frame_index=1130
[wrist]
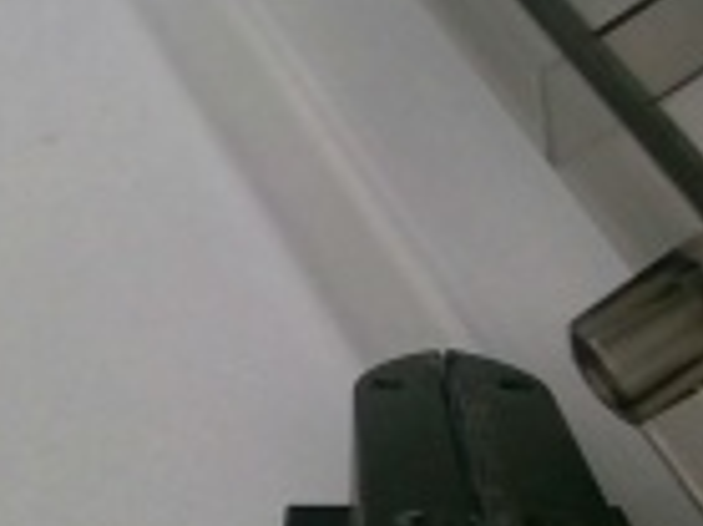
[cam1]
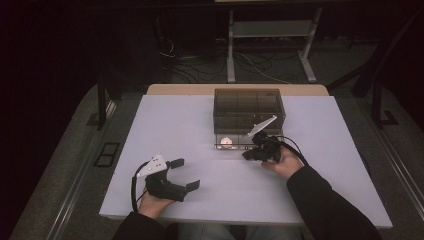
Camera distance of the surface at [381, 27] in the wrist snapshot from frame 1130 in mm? about 153 mm
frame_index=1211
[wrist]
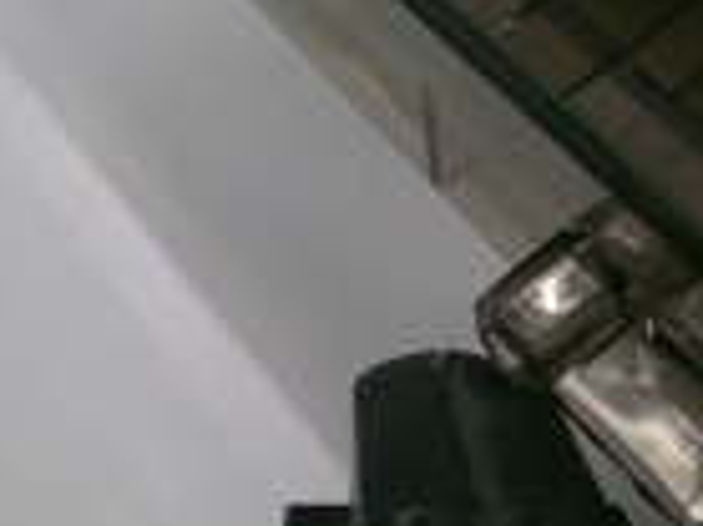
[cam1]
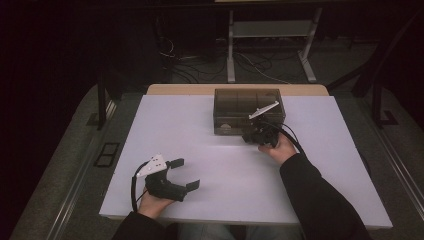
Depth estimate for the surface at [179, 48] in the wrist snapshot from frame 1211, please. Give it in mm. about 179 mm
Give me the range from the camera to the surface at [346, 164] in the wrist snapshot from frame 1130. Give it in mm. about 145 mm
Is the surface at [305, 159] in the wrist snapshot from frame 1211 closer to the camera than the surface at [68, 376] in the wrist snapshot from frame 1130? no
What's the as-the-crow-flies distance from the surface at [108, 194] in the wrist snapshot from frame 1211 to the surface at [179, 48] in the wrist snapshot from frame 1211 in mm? about 28 mm
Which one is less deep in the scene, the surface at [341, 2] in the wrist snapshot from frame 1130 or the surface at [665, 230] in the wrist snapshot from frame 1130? the surface at [665, 230] in the wrist snapshot from frame 1130
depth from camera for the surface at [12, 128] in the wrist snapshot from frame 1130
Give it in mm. about 155 mm
